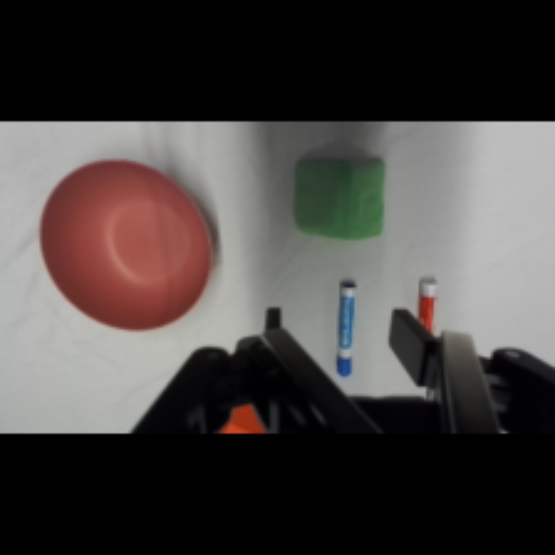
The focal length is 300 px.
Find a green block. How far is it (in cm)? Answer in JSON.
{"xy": [340, 194], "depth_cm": 32.2}
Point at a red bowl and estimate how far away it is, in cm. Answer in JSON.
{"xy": [125, 244], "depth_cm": 35.3}
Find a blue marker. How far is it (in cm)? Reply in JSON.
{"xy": [348, 325], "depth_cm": 36.7}
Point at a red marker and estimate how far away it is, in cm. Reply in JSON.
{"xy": [427, 301], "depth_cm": 35.9}
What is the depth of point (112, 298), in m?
0.342
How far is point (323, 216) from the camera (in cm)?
33.5
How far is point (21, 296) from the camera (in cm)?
37.9
